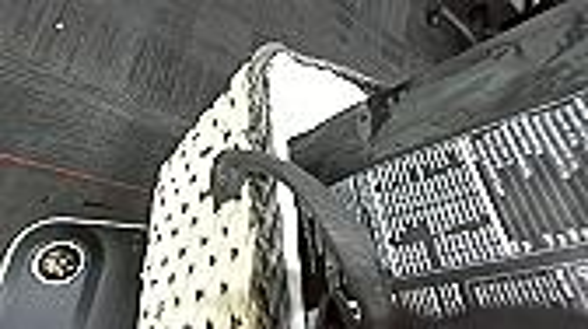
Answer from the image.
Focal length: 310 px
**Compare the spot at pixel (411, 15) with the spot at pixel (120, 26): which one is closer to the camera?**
The spot at pixel (120, 26) is the nearer one.

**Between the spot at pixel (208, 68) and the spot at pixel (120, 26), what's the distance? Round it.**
It's about 21 cm.

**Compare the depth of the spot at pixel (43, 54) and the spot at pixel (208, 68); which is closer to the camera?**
The spot at pixel (43, 54) is nearer.

